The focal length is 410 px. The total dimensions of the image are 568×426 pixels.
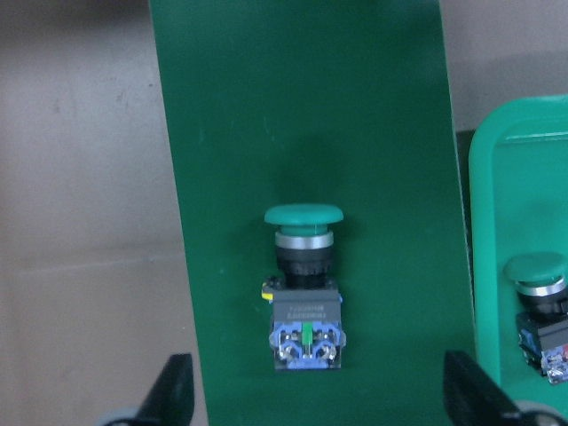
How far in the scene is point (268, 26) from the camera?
0.208m

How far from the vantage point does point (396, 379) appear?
0.220 m

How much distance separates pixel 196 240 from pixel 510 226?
0.695 feet

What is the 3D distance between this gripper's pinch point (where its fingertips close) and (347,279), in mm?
64

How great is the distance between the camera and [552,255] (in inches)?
10.79

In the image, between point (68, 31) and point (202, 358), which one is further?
point (68, 31)

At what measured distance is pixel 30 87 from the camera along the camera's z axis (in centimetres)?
28.7

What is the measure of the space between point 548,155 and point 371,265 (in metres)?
0.160

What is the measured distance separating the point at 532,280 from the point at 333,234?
0.462 ft

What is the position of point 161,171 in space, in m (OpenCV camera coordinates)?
(-0.090, -0.027, 0.288)

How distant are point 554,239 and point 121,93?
0.317 meters

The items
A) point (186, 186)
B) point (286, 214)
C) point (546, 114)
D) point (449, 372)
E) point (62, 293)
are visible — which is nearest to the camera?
point (449, 372)

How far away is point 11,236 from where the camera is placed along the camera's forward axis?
0.965ft

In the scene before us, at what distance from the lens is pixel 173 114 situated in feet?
0.694

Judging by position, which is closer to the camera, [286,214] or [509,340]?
[286,214]

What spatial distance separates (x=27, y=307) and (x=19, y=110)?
5.58 inches

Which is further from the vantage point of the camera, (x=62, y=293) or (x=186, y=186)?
(x=62, y=293)

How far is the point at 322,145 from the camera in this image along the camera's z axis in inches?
8.30

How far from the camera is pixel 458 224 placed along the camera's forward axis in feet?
0.697

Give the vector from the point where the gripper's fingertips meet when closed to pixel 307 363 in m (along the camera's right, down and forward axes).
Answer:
(-0.002, 0.011, 0.031)

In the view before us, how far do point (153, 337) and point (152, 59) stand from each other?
0.197m

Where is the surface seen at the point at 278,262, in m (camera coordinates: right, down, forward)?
(-0.005, 0.025, 0.199)

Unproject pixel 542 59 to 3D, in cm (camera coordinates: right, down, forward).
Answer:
(17.1, -10.2, 27.5)

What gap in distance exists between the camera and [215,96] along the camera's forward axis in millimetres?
211

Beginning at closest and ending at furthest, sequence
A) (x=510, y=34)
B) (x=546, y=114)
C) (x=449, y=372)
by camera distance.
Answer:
(x=449, y=372), (x=546, y=114), (x=510, y=34)

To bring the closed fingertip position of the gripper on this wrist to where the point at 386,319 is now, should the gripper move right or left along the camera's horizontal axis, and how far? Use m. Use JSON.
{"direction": "right", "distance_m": 0.041}

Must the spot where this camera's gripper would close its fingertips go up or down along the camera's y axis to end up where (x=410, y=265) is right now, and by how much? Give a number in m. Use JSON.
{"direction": "up", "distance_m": 0.031}
